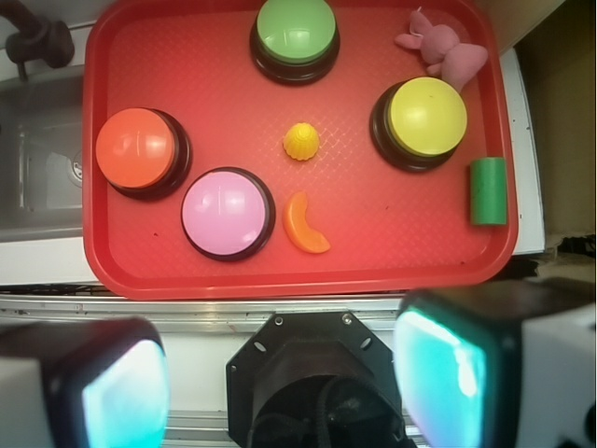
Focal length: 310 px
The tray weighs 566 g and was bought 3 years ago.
Prompt: Guess how far the yellow button located at column 426, row 116 is from the lens.
Response: 26.3 cm

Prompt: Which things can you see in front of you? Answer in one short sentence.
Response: I see a red tray holding green, yellow, orange and pink buttons, a pink toy animal, a green cylinder, a small yellow object and a curved orange piece, with a sink beside it.

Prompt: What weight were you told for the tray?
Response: 566 g

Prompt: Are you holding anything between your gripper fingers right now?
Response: No, nothing.

Prompt: Please tell me the depth of the red tray located at column 187, row 271 as seen from the camera.
Response: 28.7 cm

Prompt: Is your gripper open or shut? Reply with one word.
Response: Open

